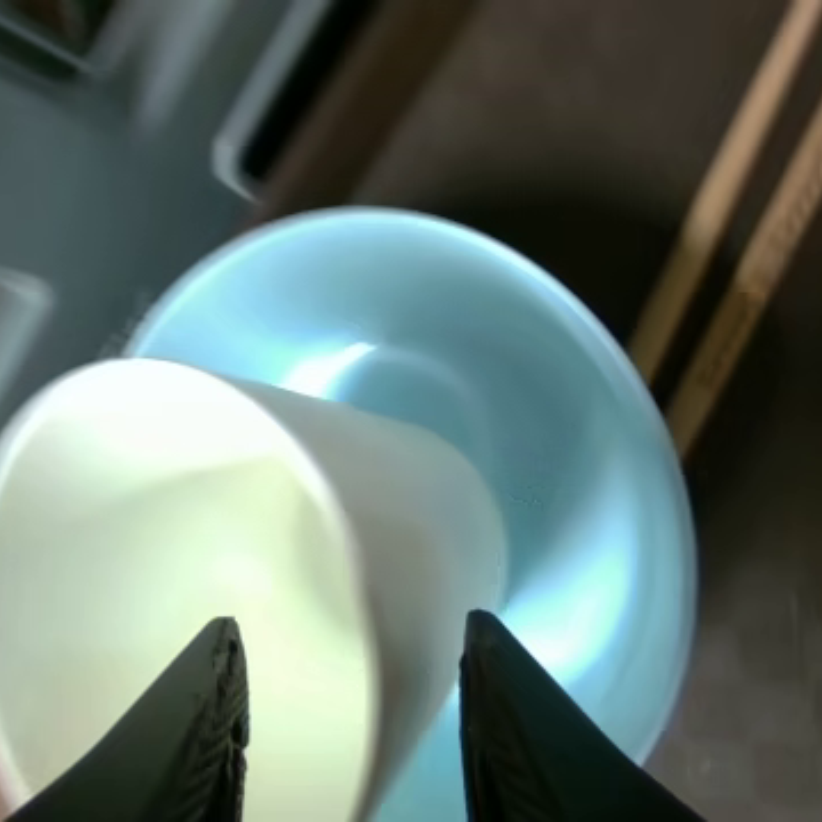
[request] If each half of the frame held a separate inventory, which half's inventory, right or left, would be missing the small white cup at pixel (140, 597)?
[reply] right
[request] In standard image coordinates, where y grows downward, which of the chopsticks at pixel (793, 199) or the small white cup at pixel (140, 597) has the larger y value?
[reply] the small white cup
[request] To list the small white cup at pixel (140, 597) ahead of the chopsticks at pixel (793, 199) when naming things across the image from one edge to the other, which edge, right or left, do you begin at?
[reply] left
